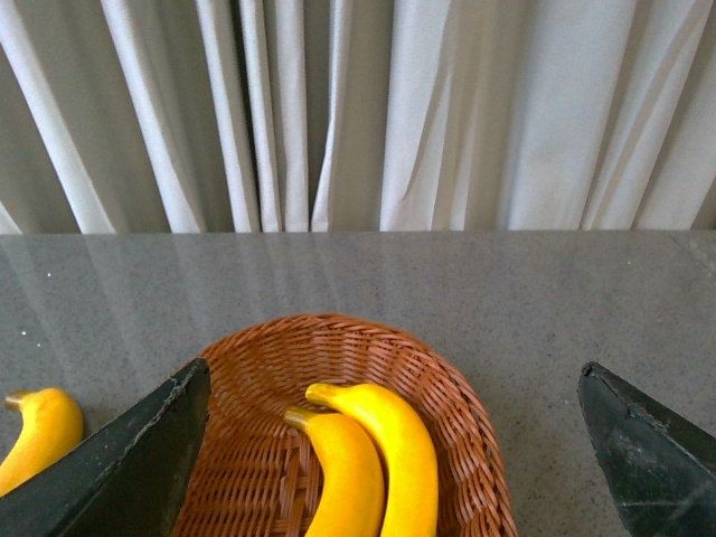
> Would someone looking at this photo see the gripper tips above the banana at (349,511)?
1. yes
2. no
1
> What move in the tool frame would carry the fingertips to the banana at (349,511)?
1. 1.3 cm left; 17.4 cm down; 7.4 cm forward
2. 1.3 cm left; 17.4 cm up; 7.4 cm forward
1
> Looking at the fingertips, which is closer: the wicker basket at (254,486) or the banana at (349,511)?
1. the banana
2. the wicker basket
1
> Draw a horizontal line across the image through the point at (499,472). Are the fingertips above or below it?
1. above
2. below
1
